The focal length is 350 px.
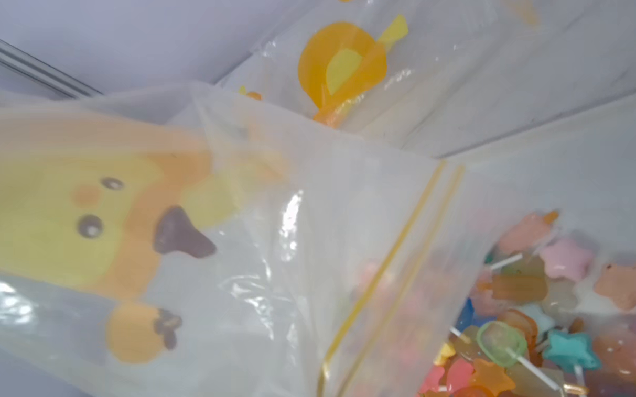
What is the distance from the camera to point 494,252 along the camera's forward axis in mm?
257

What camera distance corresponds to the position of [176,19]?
55.7cm

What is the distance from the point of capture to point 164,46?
1.992ft

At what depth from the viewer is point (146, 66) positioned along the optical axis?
64.9 cm

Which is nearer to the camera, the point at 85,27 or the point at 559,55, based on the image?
the point at 559,55

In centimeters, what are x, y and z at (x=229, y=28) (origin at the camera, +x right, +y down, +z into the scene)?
(-14.6, -25.3, 57.4)

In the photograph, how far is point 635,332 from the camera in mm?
205

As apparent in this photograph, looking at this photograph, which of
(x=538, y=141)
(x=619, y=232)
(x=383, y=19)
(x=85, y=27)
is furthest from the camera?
(x=85, y=27)

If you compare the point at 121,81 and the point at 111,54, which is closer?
the point at 111,54

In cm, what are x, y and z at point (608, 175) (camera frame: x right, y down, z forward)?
(16.5, -1.0, 24.0)

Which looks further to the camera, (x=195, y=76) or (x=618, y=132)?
(x=195, y=76)

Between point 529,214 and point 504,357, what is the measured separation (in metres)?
0.089

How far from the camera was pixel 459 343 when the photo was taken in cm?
23.9

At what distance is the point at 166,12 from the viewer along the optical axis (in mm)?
546

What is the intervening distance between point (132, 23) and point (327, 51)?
0.395 meters

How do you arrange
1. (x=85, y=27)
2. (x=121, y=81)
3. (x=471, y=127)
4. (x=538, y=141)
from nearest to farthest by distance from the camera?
(x=538, y=141) < (x=471, y=127) < (x=85, y=27) < (x=121, y=81)

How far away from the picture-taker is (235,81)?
59.2 centimetres

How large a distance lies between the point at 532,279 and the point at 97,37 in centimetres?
70.2

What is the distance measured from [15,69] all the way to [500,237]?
833mm

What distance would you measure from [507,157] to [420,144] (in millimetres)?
70

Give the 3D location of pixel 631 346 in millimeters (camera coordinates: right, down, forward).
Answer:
(154, 71, 202)

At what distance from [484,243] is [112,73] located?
2.344 feet

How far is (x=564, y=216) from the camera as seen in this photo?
24.5 centimetres
